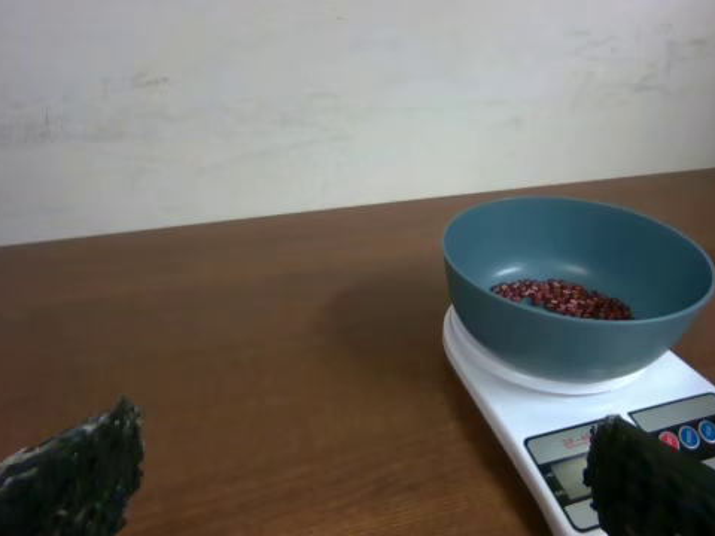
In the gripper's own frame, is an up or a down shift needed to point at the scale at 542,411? In the tool frame, pointing straight at the scale at 542,411 requires the gripper to move down.
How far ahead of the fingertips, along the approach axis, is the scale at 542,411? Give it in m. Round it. Something like 0.16 m.
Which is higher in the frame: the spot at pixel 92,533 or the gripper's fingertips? In the frame, the gripper's fingertips appear higher than the spot at pixel 92,533.
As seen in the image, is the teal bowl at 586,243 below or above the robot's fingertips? The teal bowl at 586,243 appears above the robot's fingertips in the image.
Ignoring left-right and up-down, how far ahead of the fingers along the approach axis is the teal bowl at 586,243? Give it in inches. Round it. About 11 in, forward only.
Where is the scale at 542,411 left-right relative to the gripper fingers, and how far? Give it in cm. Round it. 11 cm right, roughly.
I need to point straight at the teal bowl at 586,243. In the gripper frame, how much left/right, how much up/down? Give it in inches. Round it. Move the gripper 7 in right and 3 in down.
